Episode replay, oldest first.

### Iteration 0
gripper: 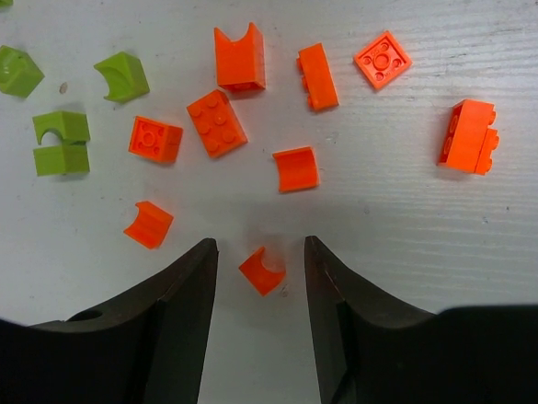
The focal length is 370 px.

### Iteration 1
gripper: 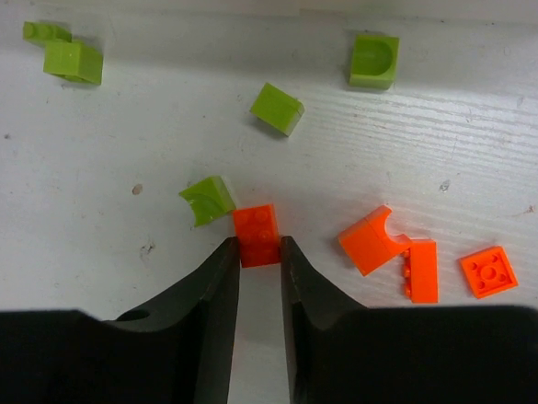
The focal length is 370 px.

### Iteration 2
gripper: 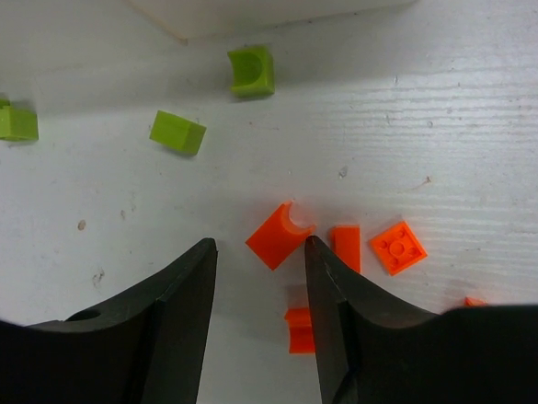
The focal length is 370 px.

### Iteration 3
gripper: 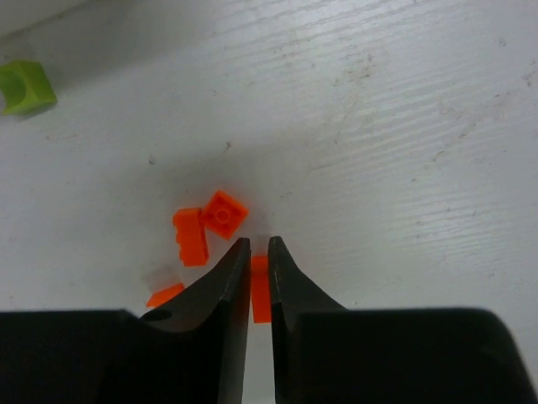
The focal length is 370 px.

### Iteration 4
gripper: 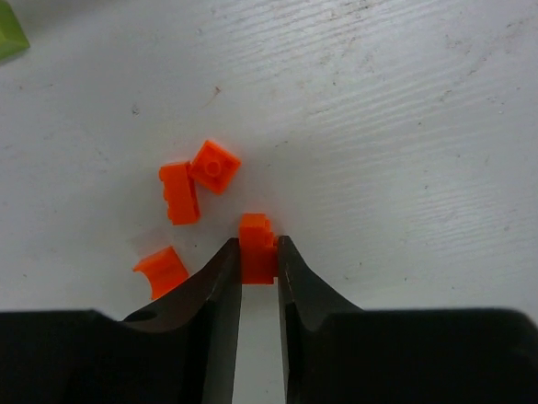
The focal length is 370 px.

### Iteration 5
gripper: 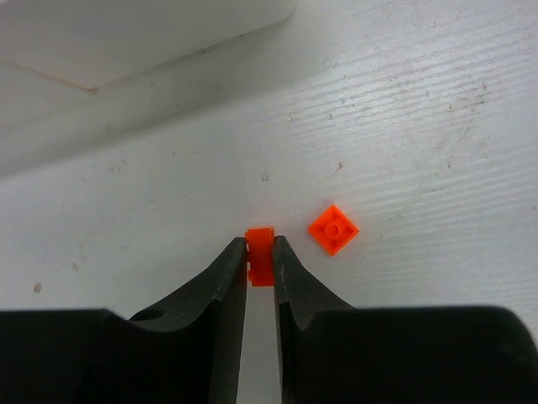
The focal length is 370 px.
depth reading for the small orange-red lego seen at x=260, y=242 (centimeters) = 15
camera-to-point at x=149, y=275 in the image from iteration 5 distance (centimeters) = 17
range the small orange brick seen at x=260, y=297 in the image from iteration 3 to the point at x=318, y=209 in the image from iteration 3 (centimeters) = 4
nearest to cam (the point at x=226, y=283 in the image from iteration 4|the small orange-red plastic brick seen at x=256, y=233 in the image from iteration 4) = point at x=226, y=283 in the image from iteration 4
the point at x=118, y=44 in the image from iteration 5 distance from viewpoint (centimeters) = 13
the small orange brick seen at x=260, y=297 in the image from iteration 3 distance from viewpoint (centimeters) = 15
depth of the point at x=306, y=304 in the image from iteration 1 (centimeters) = 8
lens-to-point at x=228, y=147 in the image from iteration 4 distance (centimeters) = 14
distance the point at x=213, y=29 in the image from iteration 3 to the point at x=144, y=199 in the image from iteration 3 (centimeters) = 7
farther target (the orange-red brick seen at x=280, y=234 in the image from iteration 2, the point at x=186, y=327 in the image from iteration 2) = orange-red brick seen at x=280, y=234 in the image from iteration 2
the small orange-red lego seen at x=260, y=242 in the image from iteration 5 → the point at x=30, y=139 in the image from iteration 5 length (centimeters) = 13
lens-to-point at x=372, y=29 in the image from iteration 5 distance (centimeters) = 15
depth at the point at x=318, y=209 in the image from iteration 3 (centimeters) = 15
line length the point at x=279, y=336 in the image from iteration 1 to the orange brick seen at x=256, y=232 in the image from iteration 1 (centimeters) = 5
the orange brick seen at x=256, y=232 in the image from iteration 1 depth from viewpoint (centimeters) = 15
